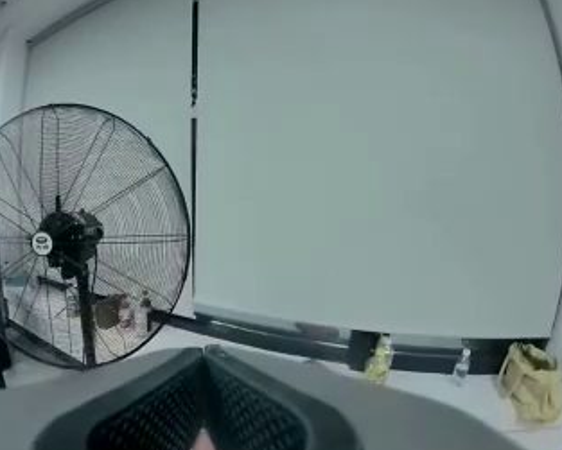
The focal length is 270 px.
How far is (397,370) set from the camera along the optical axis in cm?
123.8

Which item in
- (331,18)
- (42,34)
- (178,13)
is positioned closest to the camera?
(331,18)

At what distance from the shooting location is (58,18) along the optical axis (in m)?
1.263

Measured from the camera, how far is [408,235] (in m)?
1.089

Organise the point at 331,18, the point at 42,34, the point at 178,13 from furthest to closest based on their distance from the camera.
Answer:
the point at 42,34
the point at 178,13
the point at 331,18

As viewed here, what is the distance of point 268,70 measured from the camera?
112.0cm

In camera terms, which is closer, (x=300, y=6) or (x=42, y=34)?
(x=300, y=6)

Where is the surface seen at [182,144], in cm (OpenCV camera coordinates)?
(-46.4, -39.7, 121.8)

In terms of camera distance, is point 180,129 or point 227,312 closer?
point 180,129

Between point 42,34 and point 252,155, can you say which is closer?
point 252,155

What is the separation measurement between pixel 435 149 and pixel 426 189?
0.157m

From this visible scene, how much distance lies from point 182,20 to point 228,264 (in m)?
1.298

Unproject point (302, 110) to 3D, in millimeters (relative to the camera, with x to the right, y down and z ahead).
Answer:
(104, -478, 1114)

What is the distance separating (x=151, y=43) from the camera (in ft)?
3.939

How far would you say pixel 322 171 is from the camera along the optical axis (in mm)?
1125

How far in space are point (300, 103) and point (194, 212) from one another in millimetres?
686

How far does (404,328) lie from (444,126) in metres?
0.818

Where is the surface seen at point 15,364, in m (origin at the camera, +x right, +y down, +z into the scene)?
(-1.625, 0.957, 1.091)

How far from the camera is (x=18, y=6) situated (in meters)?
1.067

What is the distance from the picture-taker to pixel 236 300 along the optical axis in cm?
123.3

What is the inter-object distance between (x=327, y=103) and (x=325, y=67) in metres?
0.161

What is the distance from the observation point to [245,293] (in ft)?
4.011

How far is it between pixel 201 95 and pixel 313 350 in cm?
135.5
